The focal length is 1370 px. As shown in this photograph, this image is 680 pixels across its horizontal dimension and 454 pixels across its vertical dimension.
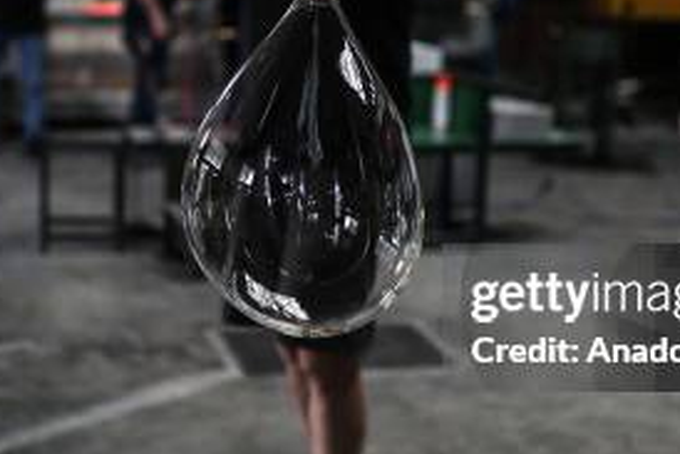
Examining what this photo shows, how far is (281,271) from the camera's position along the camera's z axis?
1.21m

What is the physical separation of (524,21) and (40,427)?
8.96m

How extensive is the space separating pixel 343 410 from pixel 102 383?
160 cm

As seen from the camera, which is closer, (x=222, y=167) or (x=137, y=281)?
(x=222, y=167)

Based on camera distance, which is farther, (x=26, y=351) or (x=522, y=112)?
(x=522, y=112)

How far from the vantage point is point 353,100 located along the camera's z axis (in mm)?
1202

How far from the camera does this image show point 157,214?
6097 mm

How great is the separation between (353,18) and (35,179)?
4928 millimetres

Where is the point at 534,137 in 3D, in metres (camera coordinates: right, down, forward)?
(0.84, -0.39, 5.91)

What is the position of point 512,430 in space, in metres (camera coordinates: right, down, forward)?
(0.44, 0.52, 3.57)

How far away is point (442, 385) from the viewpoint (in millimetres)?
3919

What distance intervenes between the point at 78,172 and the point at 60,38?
1.65 metres

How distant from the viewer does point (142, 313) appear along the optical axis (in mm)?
4599

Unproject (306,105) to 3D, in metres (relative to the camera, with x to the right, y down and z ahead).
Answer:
(-0.03, -0.11, 1.19)

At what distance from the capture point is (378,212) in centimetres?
121

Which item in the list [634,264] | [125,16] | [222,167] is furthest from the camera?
[125,16]

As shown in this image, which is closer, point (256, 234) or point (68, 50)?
point (256, 234)

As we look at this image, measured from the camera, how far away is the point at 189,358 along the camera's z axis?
412cm

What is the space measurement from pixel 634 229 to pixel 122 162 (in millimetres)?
2404

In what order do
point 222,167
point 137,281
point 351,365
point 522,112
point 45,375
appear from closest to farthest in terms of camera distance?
point 222,167 < point 351,365 < point 45,375 < point 137,281 < point 522,112

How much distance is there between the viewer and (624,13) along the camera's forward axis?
413 inches

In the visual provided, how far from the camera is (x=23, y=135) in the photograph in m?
8.36

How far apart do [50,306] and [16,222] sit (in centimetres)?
139
